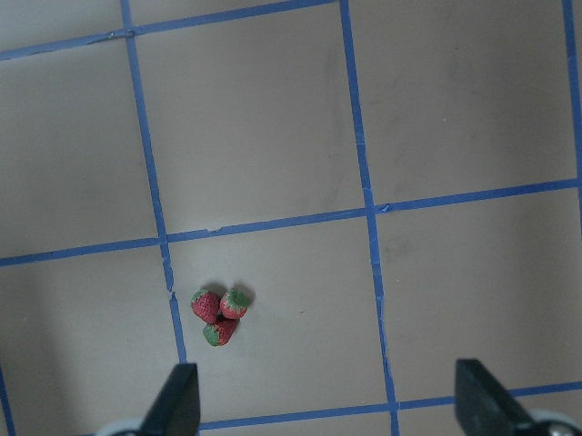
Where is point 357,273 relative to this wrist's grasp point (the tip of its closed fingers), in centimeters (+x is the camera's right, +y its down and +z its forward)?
(6.4, 0.6, 33.1)

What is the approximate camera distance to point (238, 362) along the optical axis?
51.1 cm

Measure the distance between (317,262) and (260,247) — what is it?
6.9 cm

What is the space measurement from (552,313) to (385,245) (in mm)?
209

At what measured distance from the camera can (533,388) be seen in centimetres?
49.7

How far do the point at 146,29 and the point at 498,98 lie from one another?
1.305ft

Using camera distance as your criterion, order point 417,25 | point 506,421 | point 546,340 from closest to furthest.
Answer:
point 506,421, point 417,25, point 546,340

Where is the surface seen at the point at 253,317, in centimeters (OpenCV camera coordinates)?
(-4.7, 11.7, 50.4)

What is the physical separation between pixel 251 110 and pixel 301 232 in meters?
0.15

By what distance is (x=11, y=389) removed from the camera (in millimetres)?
527

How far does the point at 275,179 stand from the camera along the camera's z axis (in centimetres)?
48.4

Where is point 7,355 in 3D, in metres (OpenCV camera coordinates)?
(-0.355, 0.170, 0.523)

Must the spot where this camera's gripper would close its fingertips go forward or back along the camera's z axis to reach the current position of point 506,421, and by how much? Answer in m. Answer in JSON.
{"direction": "back", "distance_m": 0.050}

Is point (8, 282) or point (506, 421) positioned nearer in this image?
point (506, 421)

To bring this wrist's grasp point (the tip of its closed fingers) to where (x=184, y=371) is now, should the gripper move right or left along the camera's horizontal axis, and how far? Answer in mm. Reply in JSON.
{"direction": "left", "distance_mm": 48}

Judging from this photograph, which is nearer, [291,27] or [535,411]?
[291,27]

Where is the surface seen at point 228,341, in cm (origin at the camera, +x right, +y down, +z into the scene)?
(-7.7, 14.8, 50.9)

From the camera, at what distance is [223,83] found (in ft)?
1.56

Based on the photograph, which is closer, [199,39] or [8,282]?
[199,39]

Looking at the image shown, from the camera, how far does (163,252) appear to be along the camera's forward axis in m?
0.50

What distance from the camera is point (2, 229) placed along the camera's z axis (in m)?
0.51

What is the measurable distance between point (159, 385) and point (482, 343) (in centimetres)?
39.1

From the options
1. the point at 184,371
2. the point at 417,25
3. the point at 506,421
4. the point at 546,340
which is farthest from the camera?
the point at 546,340

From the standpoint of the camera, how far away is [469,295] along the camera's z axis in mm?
488

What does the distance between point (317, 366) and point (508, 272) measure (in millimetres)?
248

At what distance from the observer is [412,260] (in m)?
0.49

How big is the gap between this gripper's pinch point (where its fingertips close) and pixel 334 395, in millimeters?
384
